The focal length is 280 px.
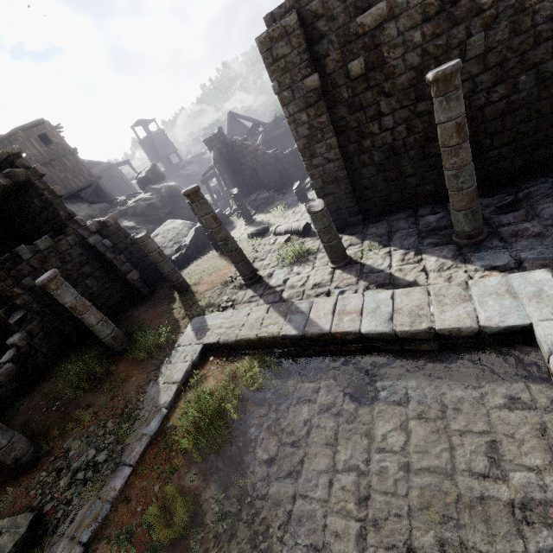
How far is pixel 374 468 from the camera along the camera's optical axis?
4.29m

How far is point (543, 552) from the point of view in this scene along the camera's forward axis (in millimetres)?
2980

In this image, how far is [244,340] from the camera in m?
7.44

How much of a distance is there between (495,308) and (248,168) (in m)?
19.3

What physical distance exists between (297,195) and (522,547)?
14563 millimetres

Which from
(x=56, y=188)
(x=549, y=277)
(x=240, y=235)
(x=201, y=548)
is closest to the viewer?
(x=201, y=548)

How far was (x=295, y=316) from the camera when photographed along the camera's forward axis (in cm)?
715

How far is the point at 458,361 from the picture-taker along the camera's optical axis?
5.02 m

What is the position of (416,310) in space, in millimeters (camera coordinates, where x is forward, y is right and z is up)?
(5598, 2843, -691)

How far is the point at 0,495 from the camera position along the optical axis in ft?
20.7

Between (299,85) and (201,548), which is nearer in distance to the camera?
(201,548)

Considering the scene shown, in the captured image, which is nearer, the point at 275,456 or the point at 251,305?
the point at 275,456

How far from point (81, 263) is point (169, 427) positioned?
26.9ft

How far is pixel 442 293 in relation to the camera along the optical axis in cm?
564

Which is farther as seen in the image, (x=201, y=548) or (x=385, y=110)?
(x=385, y=110)

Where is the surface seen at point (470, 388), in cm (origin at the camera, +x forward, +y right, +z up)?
(459, 322, -186)

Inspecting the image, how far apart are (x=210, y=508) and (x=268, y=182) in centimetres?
1981

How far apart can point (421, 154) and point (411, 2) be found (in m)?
3.67

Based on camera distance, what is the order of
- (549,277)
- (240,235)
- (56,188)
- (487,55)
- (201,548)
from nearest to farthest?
(201,548), (549,277), (487,55), (56,188), (240,235)

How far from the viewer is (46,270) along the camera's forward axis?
1012cm

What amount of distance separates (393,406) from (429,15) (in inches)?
360

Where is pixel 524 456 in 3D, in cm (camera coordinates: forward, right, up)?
(364, 327, -237)

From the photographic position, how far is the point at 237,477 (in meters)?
5.12
